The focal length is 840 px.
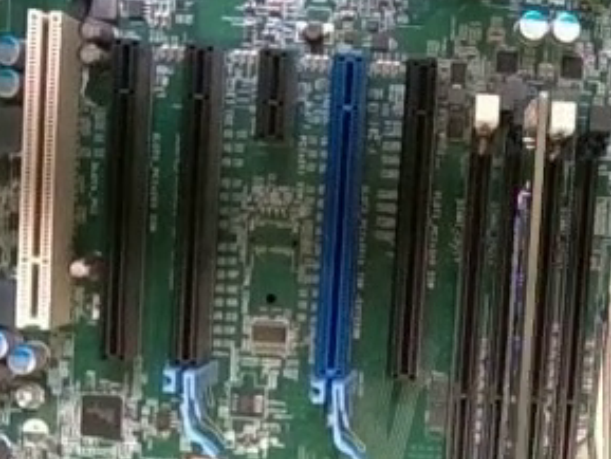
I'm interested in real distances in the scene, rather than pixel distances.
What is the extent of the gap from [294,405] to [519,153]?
9.7cm

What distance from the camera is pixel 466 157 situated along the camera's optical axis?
237mm

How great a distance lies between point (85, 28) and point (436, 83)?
0.096m

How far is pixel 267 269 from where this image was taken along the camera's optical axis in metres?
0.246

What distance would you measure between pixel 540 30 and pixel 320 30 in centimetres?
6.2

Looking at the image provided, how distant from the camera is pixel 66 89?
0.242m

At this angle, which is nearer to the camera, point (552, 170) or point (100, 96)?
point (552, 170)

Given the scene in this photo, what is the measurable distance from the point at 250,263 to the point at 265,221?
13mm

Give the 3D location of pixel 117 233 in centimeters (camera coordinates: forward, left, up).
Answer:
(24.3, 5.1, -0.1)

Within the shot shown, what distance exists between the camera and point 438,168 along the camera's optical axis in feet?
0.784

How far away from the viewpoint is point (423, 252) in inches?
9.18

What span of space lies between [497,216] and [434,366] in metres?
0.047

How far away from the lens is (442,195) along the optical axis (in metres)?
0.239

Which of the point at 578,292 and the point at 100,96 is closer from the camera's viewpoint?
the point at 578,292

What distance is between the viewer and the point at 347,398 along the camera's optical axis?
0.774ft

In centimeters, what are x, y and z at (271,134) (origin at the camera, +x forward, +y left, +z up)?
(23.7, 0.9, 2.6)

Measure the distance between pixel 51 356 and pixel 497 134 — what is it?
14.4cm

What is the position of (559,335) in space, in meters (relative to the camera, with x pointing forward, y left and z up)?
(0.232, -0.073, -0.030)

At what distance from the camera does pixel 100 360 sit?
252mm

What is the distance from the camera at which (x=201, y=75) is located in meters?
0.239
